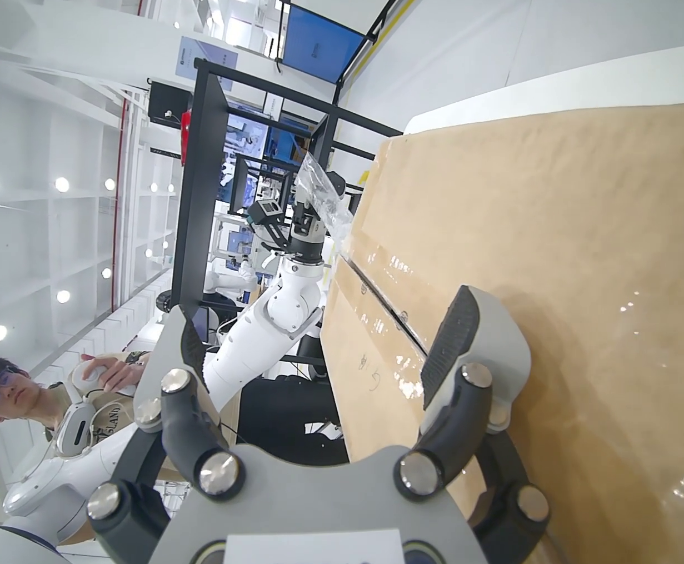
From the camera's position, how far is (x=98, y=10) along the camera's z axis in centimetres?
262.1

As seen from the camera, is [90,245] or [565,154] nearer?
[565,154]

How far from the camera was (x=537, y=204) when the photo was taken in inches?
4.26

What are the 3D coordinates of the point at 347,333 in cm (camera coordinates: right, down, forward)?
(0.3, 5.3, 26.0)

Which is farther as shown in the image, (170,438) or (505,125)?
(505,125)

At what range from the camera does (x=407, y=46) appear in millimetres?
2110

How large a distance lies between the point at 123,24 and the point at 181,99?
1.075 meters

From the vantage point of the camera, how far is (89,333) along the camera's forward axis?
4.102 m

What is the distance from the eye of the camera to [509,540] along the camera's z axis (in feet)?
0.203

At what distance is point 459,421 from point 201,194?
2.908 ft

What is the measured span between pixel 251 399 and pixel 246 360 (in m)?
0.461

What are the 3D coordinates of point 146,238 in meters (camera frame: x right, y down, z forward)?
(-3.903, -0.813, 5.097)

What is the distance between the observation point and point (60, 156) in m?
3.283

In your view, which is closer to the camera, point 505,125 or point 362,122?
point 505,125

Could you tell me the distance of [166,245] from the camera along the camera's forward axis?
535.1 centimetres

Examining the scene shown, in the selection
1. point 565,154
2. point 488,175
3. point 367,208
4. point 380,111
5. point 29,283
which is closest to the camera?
point 565,154

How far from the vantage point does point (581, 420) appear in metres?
0.082

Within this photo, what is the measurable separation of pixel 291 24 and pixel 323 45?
0.426 meters

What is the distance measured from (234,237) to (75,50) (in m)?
2.873

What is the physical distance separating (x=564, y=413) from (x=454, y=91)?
5.974 feet

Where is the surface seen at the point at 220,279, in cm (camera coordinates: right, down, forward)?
(-70.9, 1.0, 151.5)

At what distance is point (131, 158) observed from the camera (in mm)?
4407

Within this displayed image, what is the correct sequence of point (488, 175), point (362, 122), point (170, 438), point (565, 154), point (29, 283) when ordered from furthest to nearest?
1. point (29, 283)
2. point (362, 122)
3. point (488, 175)
4. point (565, 154)
5. point (170, 438)
